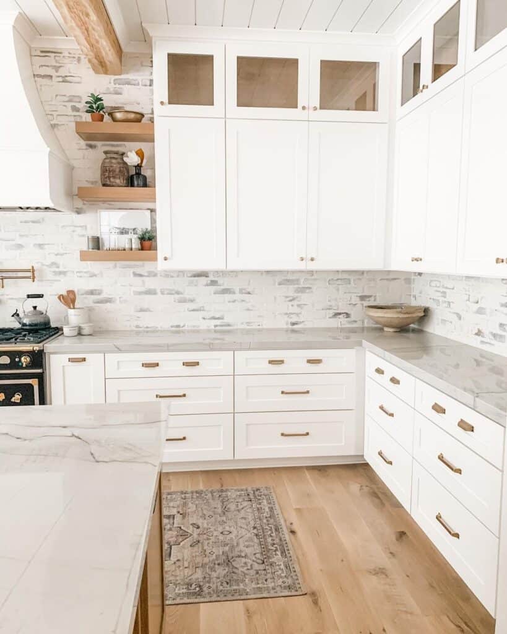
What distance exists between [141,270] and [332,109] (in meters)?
1.68

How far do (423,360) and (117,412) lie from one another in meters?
1.58

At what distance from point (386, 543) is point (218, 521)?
34.0 inches

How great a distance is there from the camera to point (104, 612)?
2.57 feet

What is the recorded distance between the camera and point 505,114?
2113 millimetres

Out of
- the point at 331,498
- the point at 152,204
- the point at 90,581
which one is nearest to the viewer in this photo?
the point at 90,581

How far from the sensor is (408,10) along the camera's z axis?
9.67 ft

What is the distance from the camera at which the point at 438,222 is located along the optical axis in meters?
2.74

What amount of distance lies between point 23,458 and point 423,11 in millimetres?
3001

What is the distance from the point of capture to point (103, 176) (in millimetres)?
3418

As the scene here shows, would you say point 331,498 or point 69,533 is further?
point 331,498

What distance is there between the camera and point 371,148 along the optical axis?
341 cm

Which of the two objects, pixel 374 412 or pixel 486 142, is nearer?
pixel 486 142

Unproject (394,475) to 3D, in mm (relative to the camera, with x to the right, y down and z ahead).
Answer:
(760, 855, 2801)

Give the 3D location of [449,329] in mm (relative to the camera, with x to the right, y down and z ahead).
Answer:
(1244, 80, 3283)

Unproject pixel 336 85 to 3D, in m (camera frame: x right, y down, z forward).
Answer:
(0.54, -1.50, 3.36)

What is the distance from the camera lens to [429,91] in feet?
9.27

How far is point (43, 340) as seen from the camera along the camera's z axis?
10.4 ft

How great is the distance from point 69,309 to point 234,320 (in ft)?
3.74

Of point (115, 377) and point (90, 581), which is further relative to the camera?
point (115, 377)

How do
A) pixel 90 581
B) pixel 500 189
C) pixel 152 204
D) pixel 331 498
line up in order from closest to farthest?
pixel 90 581 → pixel 500 189 → pixel 331 498 → pixel 152 204

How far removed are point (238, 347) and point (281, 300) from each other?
26.7 inches

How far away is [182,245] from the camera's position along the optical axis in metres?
3.34
